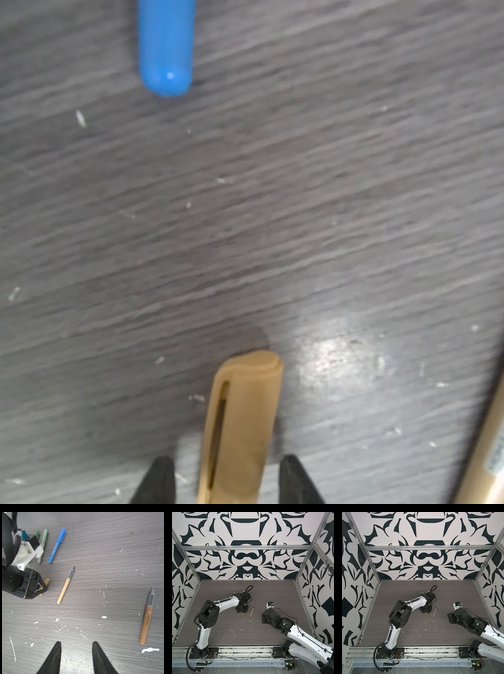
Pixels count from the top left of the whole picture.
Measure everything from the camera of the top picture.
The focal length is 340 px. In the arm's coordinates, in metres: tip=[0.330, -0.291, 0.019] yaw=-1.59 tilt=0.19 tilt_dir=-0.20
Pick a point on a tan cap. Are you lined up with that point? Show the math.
Tan cap: at (237, 456)
Spot straight below the gripper: (220, 479)
Offset right in the image ≈ 0.004 m
Offset up in the image ≈ 0.012 m
Image right, in the arm's axes = (cos(yaw), sin(yaw)) = (cos(-1.59), sin(-1.59)) = (-0.019, -1.000)
Image up, in the arm's axes = (-sin(yaw), cos(yaw)) = (1.000, -0.019)
Move = offset right * image right + offset up * image up = 0.004 * (-0.019, -1.000) + 0.012 * (1.000, -0.019) = (0.012, -0.004) m
Target = tip + move = (0.330, -0.291) + (0.012, -0.004) = (0.342, -0.295) m
Distance to move = sqrt(0.012^2 + (-0.004)^2) = 0.013 m
Lined up (within 0.02 m)? 0.013 < 0.02, so yes
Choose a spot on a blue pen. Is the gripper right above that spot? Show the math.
Blue pen: at (166, 46)
Spot straight below the gripper: (220, 479)
Offset right in the image ≈ -0.010 m
Offset up in the image ≈ 0.098 m
Image right, in the arm's axes = (cos(yaw), sin(yaw)) = (cos(-1.59), sin(-1.59)) = (-0.019, -1.000)
Image up, in the arm's axes = (-sin(yaw), cos(yaw)) = (1.000, -0.019)
Move = offset right * image right + offset up * image up = -0.010 * (-0.019, -1.000) + 0.098 * (1.000, -0.019) = (0.098, 0.008) m
Target = tip + move = (0.330, -0.291) + (0.098, 0.008) = (0.428, -0.283) m
Distance to move = sqrt(0.098^2 + 0.008^2) = 0.098 m
Lined up (within 0.02 m)? 0.098 >= 0.02, so no
